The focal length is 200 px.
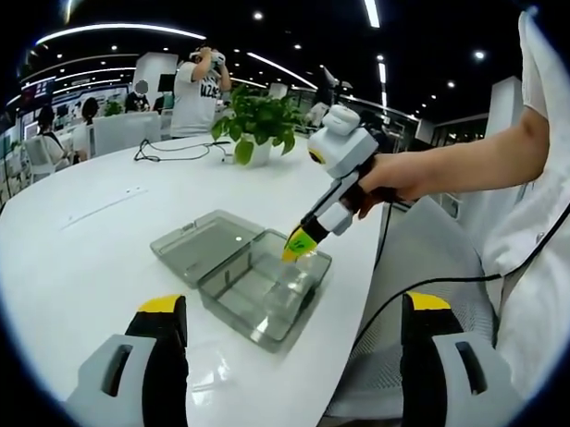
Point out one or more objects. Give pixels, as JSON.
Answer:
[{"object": "box", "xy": [234, 310]}]

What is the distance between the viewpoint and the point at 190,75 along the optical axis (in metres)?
0.854

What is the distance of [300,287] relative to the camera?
0.276m

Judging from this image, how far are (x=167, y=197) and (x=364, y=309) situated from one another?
48.4 centimetres

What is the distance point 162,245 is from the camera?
0.253 m

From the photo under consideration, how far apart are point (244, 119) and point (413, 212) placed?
59.3 centimetres

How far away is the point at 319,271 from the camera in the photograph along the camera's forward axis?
0.286 m

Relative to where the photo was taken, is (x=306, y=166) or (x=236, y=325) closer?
(x=236, y=325)

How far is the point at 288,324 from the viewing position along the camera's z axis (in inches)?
8.58

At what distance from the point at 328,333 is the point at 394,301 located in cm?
10.7

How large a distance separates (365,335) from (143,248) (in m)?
0.378

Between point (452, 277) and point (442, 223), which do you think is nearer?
point (452, 277)

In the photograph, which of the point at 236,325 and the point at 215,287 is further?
the point at 215,287

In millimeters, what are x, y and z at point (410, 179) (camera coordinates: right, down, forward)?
(145, -39, 190)

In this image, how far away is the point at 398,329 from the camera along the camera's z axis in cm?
18.0

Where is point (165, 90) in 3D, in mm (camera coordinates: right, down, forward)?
(-2210, -2232, 2518)

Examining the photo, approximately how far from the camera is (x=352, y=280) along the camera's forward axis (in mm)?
307

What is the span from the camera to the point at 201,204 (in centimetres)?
42.9
